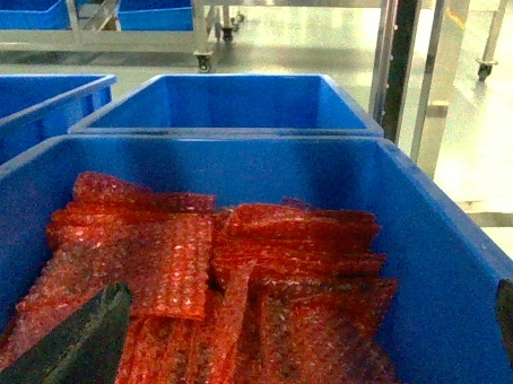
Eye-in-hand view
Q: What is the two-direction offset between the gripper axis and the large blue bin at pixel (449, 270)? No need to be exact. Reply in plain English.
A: Move 0.10 m to the right and 0.11 m down.
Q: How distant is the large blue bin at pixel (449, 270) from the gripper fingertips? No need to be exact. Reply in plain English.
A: 0.20 m, roughly.
